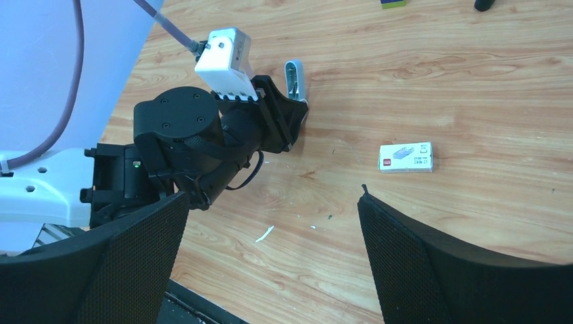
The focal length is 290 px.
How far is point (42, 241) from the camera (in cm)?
68.4
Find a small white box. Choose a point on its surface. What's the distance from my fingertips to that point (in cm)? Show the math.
Where the fingertips would meet: at (272, 198), depth ≈ 14.9 cm
Small white box: at (403, 158), depth ≈ 32.7 cm
Forward = object depth − fingertip depth = 32.7 − 14.9 = 17.8 cm
Right of the fingertips ≈ 14.0 cm
Down from the fingertips ≈ -2.2 cm
Straight-line distance = √(forward² + right² + down²) = √(17.8² + 14.0² + (-2.2)²) = 22.8 cm
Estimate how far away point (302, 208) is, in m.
0.384
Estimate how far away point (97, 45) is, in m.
0.742
